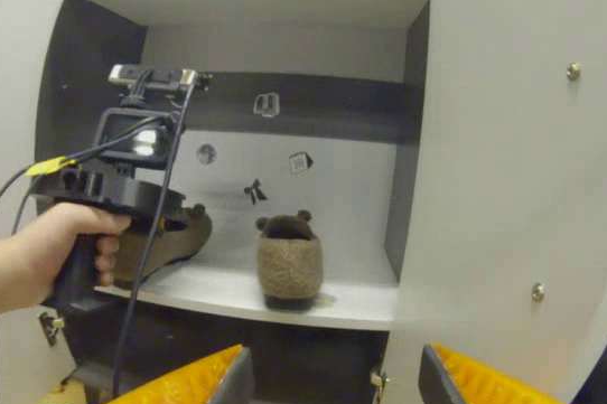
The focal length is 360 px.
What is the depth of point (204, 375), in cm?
11.7
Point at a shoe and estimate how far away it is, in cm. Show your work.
Pixel: (291, 251)
Endpoints: (258, 262), (322, 258)
Size in the image = √((322 − 258)² + (262 − 258)²) = 64 px
Physical size ≈ 6.7 cm
Distance = focal length × physical size ÷ size in the image = 360 × 6.7 ÷ 64 = 37.7 cm
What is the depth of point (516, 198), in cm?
16.1
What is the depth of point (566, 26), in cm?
11.0
